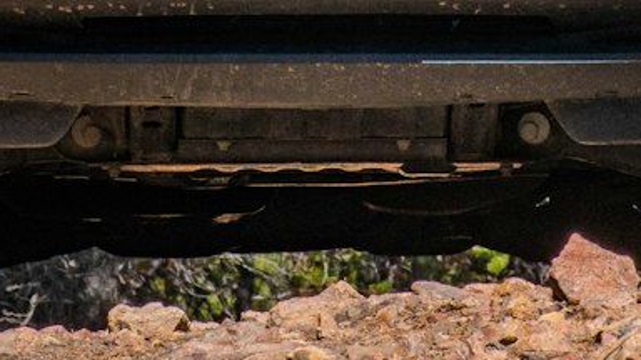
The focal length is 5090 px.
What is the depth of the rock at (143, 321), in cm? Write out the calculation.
Opposite edges: (106, 326), (188, 322)
Real size ≈ 15.7 cm
Size in pixels = √((188 - 106)² + (326 - 322)²) = 82 px
Distance = focal length × real size / size in pixels = 5090 × 15.7 / 82 = 974.5 cm
